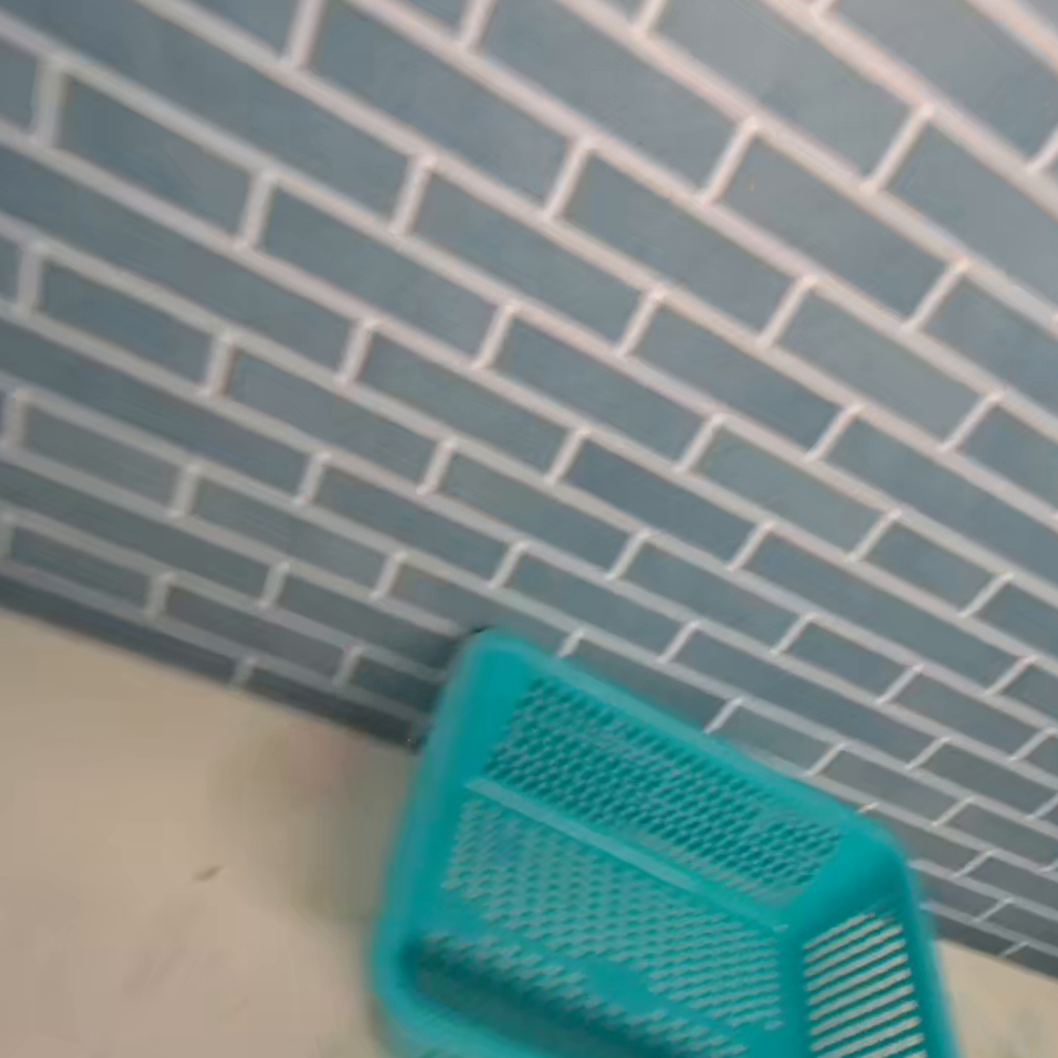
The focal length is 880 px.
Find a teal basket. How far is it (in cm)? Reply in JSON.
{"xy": [663, 864], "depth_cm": 67.1}
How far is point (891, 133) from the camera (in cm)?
40.0
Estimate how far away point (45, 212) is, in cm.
40.7
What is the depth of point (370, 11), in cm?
36.3
